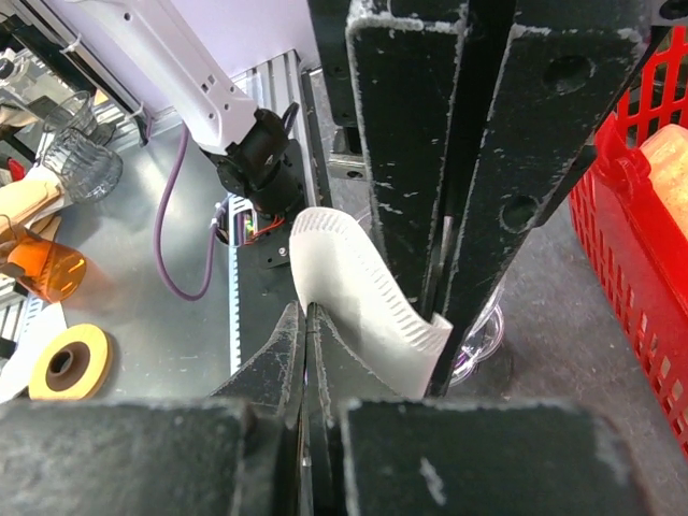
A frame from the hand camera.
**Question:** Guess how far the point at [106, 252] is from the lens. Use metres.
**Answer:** It's 0.694 metres away.

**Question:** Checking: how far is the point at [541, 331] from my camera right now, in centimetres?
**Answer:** Close to 42.7 centimetres.

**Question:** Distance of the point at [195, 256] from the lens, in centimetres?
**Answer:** Around 62.3 centimetres.

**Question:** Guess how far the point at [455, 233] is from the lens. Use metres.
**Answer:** Estimated at 0.114 metres.

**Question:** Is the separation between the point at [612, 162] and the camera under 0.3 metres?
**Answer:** Yes.

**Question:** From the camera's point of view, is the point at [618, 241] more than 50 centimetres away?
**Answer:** No.

